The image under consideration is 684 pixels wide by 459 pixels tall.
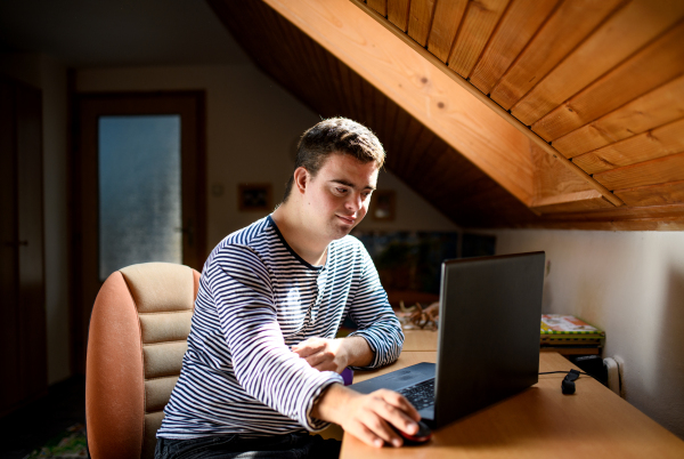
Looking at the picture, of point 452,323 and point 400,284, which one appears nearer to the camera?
point 452,323

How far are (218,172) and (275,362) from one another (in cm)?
315

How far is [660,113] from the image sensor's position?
82 cm

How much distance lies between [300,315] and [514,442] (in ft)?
1.80

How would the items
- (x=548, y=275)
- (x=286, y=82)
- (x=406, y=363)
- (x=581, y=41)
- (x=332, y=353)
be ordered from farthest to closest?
(x=286, y=82) > (x=548, y=275) > (x=406, y=363) > (x=332, y=353) > (x=581, y=41)

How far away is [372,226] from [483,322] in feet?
9.56

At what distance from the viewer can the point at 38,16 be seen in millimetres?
2768

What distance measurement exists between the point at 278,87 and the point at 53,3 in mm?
1601

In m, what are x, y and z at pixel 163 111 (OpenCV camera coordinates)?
(-1.44, -0.95, 3.77)

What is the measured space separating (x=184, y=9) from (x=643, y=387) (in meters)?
2.84

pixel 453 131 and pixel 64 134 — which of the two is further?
pixel 64 134

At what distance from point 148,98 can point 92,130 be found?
52cm

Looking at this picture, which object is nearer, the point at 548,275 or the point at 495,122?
the point at 495,122

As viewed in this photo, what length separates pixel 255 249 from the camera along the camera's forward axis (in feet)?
3.56

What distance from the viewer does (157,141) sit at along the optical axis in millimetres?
3791

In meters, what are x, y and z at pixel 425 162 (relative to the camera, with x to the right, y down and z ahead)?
(0.45, -0.36, 2.53)

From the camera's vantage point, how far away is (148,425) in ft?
4.20

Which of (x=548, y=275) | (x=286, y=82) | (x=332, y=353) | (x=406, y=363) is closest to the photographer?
(x=332, y=353)

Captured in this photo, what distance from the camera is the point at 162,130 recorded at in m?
3.78

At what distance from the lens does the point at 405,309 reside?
7.00 feet

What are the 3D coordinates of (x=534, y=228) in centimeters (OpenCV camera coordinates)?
(90, 0, 219)

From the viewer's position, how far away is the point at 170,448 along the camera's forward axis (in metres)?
1.05

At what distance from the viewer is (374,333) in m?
1.26
